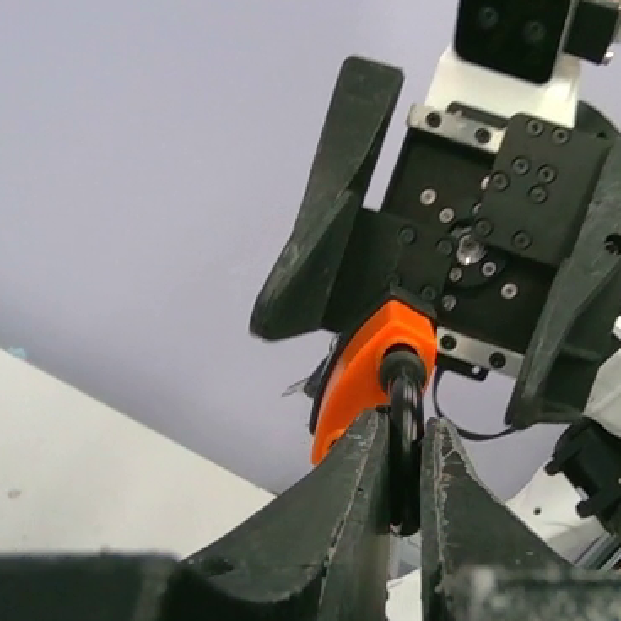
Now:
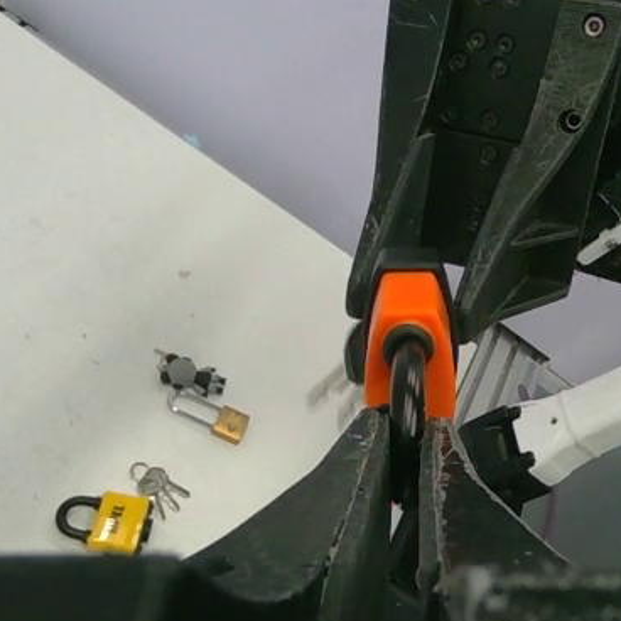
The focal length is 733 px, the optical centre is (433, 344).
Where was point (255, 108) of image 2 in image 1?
[87, 316]
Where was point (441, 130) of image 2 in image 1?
moved
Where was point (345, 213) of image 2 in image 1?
[187, 410]
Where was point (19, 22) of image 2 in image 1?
out of view
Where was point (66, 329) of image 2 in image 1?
out of view
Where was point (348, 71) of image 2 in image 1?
[182, 274]
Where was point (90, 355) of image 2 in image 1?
out of view
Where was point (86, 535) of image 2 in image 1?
out of view
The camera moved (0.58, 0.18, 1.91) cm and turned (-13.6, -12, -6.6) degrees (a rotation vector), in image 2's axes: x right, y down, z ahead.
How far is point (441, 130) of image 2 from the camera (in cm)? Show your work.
Same point in image 1: it moved, so can't triangulate
Depth by eye ≈ 24.9 cm
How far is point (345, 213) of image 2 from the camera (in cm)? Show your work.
Same point in image 1: (187, 410)
Lens distortion: small
Without the rotation = (187, 410) rotated by (13.6, 12, 6.6) degrees = (352, 217)
Shift in x = 352 − 345 = 7 px, too small to triangulate
Depth by eye ≈ 92.6 cm
